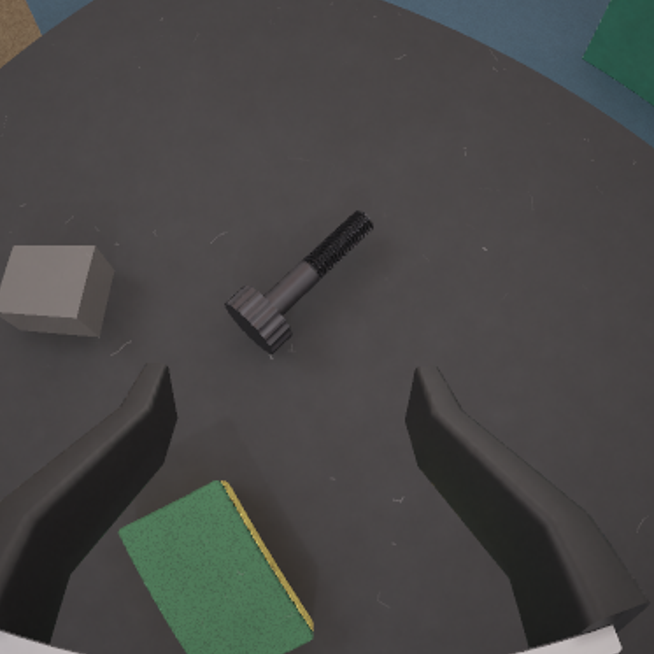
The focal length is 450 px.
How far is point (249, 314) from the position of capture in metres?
0.23

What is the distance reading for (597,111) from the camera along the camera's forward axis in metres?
0.36

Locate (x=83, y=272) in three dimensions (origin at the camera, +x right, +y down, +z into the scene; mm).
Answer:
(-142, -31, 237)

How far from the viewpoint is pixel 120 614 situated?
202 mm

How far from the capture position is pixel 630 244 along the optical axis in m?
0.30

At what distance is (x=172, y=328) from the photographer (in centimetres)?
26.3

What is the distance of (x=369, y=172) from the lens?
0.31m

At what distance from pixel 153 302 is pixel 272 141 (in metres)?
0.15

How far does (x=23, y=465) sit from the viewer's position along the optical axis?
22.7cm

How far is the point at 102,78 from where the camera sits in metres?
0.34

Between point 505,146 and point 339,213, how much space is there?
6.15 inches

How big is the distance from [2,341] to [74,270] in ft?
0.28

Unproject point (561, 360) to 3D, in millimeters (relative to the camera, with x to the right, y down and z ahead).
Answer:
(152, 23, 267)

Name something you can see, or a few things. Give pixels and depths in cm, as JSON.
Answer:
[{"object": "sponge", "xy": [216, 582], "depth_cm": 19.1}, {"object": "block", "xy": [55, 290], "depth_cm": 23.2}, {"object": "bolt", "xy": [293, 286], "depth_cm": 24.7}]

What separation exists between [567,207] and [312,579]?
12.18 inches
